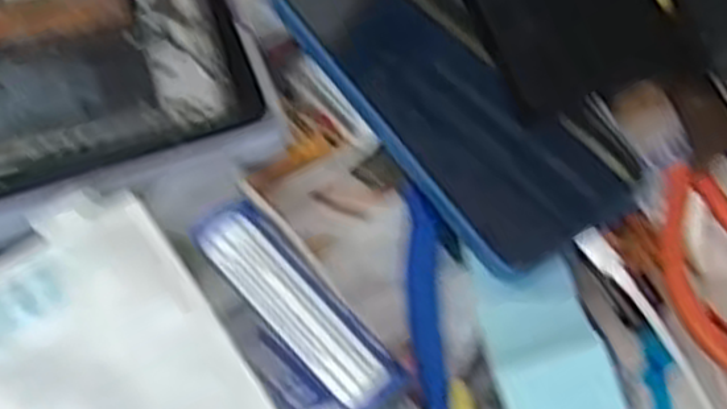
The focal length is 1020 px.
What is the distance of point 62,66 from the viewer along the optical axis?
0.40m

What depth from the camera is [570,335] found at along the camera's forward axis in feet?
1.20

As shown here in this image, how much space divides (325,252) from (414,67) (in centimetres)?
8.5

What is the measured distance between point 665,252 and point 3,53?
0.867 feet

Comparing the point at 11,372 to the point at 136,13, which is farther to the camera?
the point at 136,13

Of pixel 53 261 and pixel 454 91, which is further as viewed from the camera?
pixel 454 91

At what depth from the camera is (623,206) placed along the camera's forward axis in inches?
16.07

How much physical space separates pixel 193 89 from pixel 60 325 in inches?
4.11

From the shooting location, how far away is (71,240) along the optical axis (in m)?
0.36

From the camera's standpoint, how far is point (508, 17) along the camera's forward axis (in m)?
0.43

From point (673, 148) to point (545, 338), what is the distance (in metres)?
0.12

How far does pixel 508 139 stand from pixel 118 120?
0.15 metres

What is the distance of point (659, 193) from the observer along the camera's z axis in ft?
1.35

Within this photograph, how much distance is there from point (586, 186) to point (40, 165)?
0.677 feet

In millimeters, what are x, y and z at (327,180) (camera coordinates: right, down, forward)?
(-14, -10, 418)

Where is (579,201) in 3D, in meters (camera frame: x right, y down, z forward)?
(0.087, -0.001, 0.406)

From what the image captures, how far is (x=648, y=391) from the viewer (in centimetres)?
38.7

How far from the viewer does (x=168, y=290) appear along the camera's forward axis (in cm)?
35.5

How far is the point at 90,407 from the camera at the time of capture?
13.60 inches

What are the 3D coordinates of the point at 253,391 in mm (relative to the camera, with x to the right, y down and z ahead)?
(-36, 63, 348)
